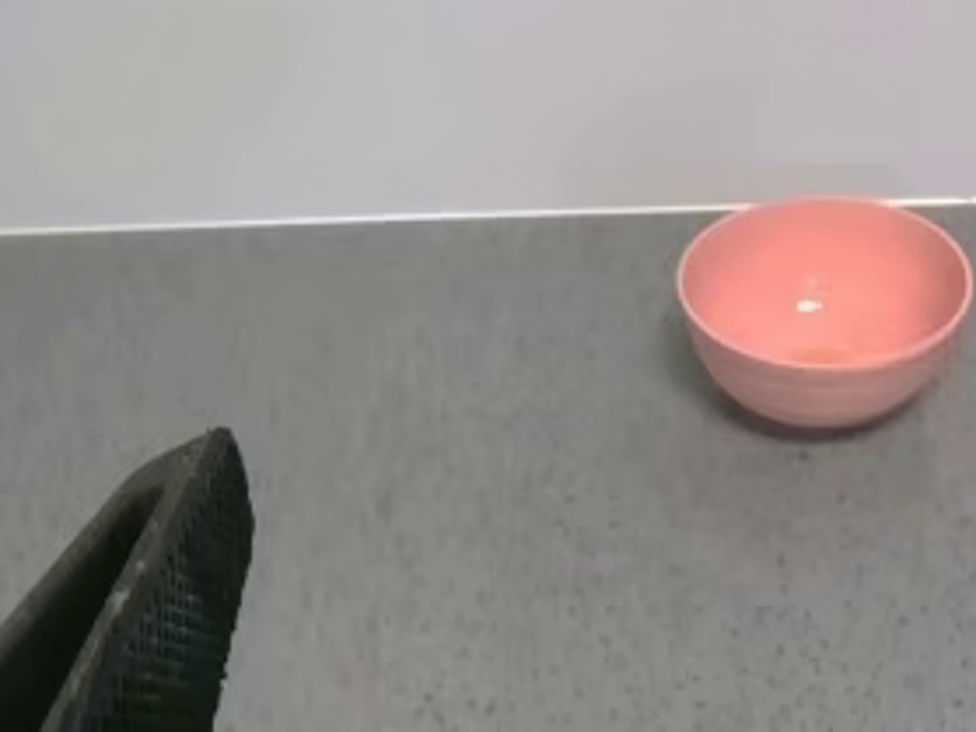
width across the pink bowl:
14cm.
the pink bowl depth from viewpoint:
63cm.
